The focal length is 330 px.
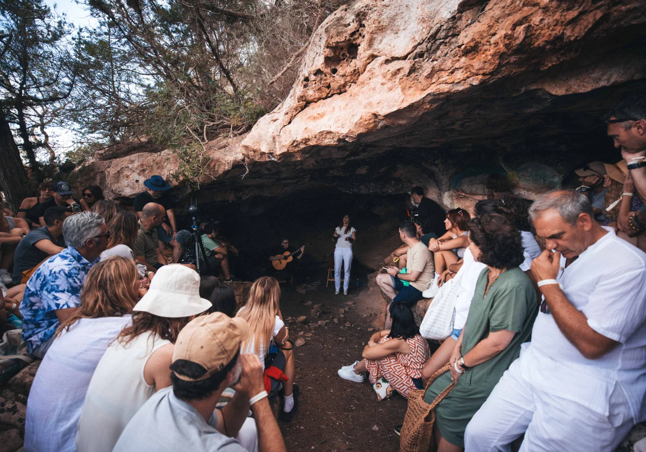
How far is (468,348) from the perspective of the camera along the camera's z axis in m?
2.27

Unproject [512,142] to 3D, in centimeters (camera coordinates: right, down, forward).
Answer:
(259, -115, 450)

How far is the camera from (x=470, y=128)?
4086 mm

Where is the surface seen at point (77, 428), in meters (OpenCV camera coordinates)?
(-1.43, 1.18, 1.91)

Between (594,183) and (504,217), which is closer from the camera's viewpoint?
(504,217)

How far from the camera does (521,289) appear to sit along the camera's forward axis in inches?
82.6

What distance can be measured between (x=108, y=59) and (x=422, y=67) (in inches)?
238

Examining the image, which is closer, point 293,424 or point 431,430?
point 431,430

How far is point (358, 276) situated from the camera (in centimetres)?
838

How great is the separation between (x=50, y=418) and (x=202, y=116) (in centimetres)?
499

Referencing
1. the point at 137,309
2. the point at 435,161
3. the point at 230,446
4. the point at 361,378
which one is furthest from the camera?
the point at 435,161

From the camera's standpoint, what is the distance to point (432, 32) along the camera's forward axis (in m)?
3.01

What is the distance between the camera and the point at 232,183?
686 centimetres

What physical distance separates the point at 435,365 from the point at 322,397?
5.35ft

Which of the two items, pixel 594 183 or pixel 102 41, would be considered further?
pixel 102 41

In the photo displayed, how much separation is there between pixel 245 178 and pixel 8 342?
4.43 metres

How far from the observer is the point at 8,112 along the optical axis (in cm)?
659

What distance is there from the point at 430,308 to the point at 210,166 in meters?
4.28

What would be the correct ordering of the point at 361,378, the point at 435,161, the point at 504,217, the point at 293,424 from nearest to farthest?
the point at 504,217
the point at 293,424
the point at 361,378
the point at 435,161

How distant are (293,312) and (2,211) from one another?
467 centimetres

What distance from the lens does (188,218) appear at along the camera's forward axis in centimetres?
768

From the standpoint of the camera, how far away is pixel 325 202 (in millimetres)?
9672

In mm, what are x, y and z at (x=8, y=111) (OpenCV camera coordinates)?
(-6331, -2317, 6613)
